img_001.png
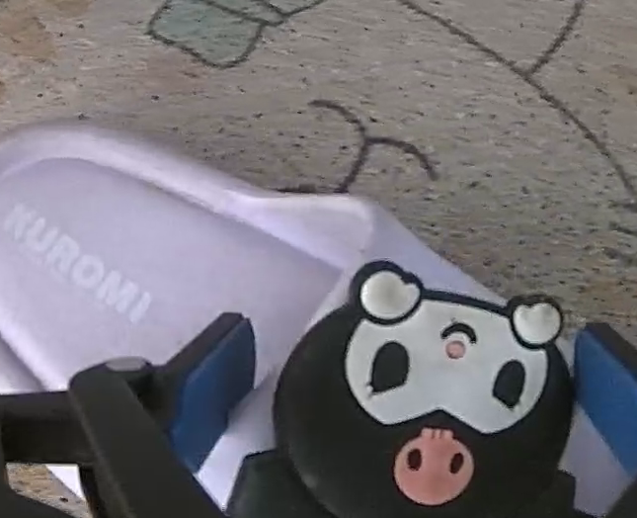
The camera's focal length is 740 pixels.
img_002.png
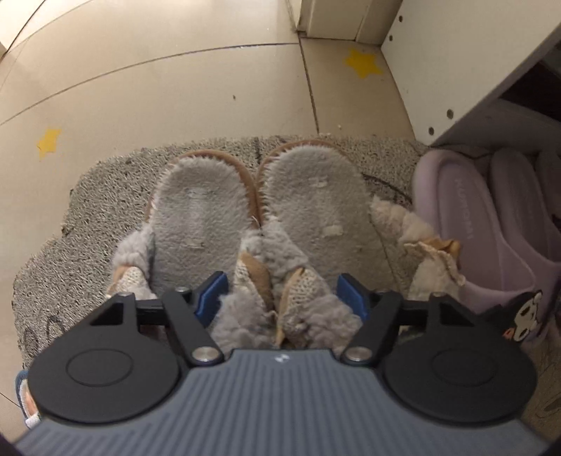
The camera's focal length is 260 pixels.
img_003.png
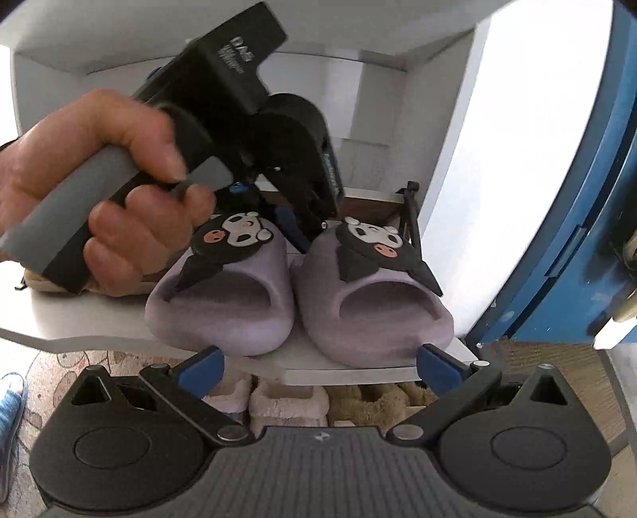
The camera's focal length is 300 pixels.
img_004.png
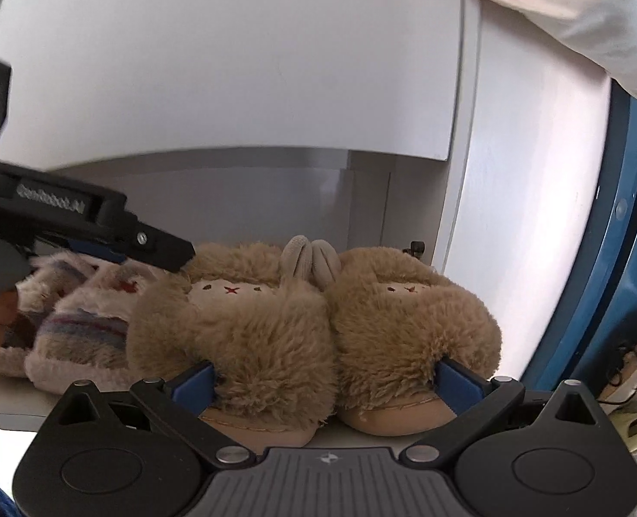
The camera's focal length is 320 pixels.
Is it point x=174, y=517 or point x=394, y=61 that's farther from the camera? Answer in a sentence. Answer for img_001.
Point x=394, y=61 is the farther one.
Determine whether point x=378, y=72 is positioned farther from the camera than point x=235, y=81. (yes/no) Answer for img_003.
Yes.
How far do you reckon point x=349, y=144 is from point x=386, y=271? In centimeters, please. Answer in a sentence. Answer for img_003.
My estimate is 29.6 cm.
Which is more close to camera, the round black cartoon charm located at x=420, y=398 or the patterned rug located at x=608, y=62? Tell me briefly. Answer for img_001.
The round black cartoon charm, it seems.
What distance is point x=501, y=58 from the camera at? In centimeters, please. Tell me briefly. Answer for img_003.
Around 18.5 cm.
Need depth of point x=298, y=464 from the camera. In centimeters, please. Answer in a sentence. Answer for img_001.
Point x=298, y=464 sits about 12.5 cm away.
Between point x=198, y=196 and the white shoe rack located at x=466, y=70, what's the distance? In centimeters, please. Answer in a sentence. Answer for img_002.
I'd say 21.9 cm.
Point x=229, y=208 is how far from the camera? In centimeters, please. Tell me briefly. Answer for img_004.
Approximately 40.5 cm.
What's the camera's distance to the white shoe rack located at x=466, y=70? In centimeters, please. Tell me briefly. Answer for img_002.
13.3 cm.
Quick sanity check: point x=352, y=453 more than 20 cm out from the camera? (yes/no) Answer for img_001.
No.
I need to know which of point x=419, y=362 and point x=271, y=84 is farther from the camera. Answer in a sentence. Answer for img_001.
It would be point x=271, y=84.
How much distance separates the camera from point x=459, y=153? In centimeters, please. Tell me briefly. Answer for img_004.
Approximately 24.1 cm.
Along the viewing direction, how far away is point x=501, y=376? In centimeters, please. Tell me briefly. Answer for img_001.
Roughly 13.1 cm from the viewpoint.
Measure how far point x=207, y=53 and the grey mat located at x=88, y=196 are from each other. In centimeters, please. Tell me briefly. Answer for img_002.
roughly 19.5 cm
